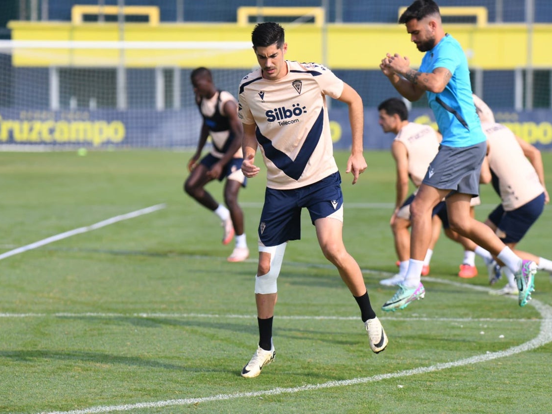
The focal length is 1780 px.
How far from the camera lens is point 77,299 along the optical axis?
644 inches

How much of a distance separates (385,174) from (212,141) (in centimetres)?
2343

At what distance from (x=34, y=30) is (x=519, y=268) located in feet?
191

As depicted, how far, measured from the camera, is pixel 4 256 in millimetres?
21129

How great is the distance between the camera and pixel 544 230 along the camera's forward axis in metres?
26.0

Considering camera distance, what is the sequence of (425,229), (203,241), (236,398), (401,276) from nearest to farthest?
(236,398)
(425,229)
(401,276)
(203,241)

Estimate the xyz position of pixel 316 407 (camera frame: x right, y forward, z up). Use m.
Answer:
(0.22, 9.80, -1.10)

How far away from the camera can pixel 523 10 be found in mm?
71236

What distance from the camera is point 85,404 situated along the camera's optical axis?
32.2 feet

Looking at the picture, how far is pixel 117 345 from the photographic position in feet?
42.1

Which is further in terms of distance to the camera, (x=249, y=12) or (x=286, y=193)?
(x=249, y=12)

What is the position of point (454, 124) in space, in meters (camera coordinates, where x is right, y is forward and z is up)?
(1.40, 13.97, 0.64)

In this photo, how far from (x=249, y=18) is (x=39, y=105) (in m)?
11.9

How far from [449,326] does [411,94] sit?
74.3 inches

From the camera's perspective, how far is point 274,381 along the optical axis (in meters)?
11.0

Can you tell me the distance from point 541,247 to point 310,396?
1309 centimetres

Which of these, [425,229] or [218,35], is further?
[218,35]

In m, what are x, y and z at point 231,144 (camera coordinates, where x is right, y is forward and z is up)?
(-0.55, 22.08, 0.77)

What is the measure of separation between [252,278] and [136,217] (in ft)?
34.5

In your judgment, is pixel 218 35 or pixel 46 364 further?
pixel 218 35

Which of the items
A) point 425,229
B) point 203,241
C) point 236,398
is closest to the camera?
point 236,398

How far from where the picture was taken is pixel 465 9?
73677 millimetres

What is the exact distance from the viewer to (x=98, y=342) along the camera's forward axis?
42.8ft
